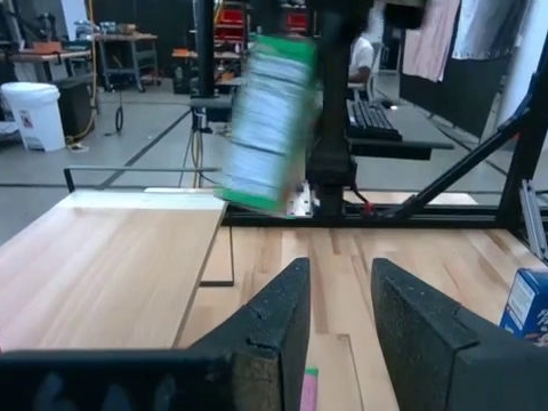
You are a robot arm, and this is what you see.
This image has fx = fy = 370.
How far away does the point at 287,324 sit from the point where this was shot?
66 millimetres

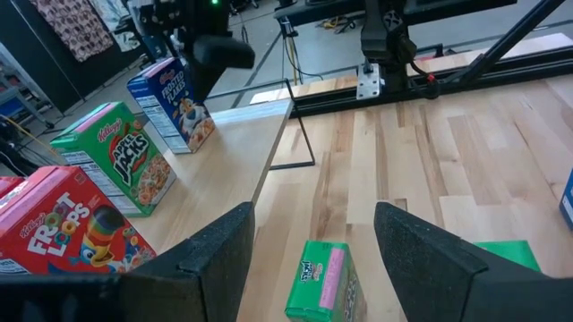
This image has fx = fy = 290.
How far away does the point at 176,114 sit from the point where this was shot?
405 millimetres

